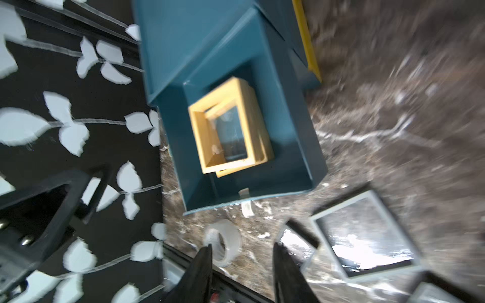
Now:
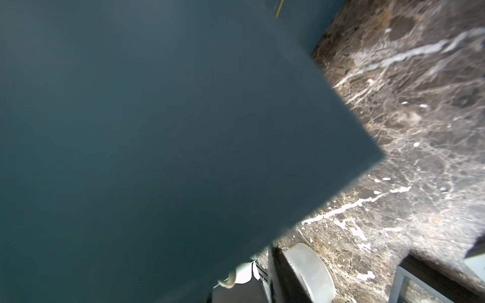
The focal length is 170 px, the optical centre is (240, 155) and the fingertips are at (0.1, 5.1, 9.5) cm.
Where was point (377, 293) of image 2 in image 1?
[267, 244]
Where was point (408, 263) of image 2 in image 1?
[288, 223]
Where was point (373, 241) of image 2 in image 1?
[274, 214]
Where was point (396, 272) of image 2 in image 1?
[283, 227]
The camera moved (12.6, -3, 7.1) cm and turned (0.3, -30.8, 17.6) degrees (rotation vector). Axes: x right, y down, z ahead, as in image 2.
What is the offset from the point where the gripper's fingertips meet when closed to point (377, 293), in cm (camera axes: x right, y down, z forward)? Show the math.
Same point in image 1: (267, 244)
Lens distortion: small
Without the rotation = (267, 244) rotated by (-0.3, 30.8, -17.6) degrees = (421, 242)
Parallax in y = 242 - 293 = -51 px
Pixels from centre = 242 - 155 = 87 px
Depth = (focal length · move down - pixels from centre · move ahead) / parallax = (170 · (-3) - 87 · 7.1) / (-51) = (-510 - 617.7) / (-51) = -1127.7 / (-51) = 22.1 cm
Right of the camera ≈ 17.8 cm
Down from the camera ≈ 16.7 cm
From the fingertips = (right, down, depth) - fingertips = (17.8, 16.7, 22.1) - (0.1, 5.1, 9.5) = (17.7, 11.6, 12.6) cm
Would closing now pinch that exact spot? no
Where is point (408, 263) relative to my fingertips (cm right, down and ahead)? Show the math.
Same point in image 1: (288, 223)
Lens distortion: small
Without the rotation = (288, 223) rotated by (-0.3, 30.8, -17.6) degrees = (451, 211)
Parallax in y = 211 - 263 = -52 px
Pixels from centre = 211 - 155 = 56 px
Depth = (focal length · move down - pixels from centre · move ahead) / parallax = (170 · (-3) - 56 · 7.1) / (-52) = (-510 - 397.6) / (-52) = -907.6 / (-52) = 17.5 cm
Right of the camera ≈ 17.4 cm
Down from the camera ≈ 10.3 cm
From the fingertips = (right, down, depth) - fingertips = (17.4, 10.3, 17.5) - (0.1, 5.1, 9.5) = (17.3, 5.2, 8.0) cm
Would closing now pinch that exact spot? no
